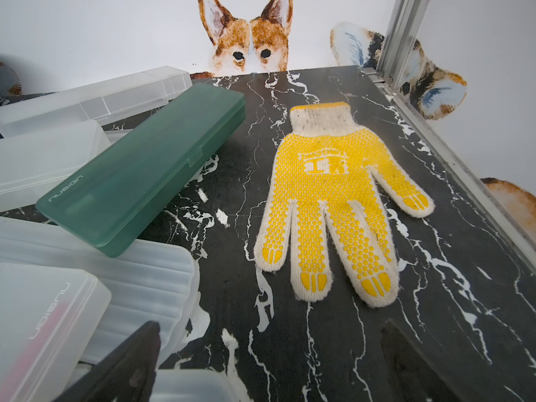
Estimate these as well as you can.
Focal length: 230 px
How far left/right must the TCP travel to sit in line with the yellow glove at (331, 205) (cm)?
Close to 5.3cm right.
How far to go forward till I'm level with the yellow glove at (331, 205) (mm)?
120mm more.
